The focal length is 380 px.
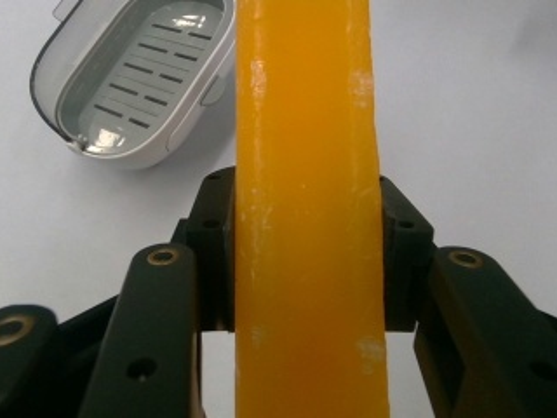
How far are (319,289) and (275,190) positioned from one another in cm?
2.3

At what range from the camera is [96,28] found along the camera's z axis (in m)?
0.23

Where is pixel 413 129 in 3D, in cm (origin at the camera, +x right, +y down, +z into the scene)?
(8.9, -5.2, 25.1)

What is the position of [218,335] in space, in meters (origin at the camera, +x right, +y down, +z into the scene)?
(-0.035, 0.073, 0.219)

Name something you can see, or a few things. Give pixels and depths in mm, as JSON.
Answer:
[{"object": "orange soap bar", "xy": [308, 209], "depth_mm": 83}]

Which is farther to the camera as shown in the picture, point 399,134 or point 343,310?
point 399,134

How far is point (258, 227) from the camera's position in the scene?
0.271 feet

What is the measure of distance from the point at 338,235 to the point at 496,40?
0.26 m

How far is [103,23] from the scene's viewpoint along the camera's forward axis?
229mm

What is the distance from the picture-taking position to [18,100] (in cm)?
25.8

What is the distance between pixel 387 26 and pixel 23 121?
263mm

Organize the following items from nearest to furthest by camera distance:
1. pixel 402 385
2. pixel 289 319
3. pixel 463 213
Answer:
pixel 289 319 → pixel 402 385 → pixel 463 213

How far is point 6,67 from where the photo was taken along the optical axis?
26.5 centimetres

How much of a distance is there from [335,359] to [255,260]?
0.087 ft

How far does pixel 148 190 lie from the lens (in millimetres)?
241

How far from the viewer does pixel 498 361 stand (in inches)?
2.10

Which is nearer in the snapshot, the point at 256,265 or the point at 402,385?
the point at 256,265

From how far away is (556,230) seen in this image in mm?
236
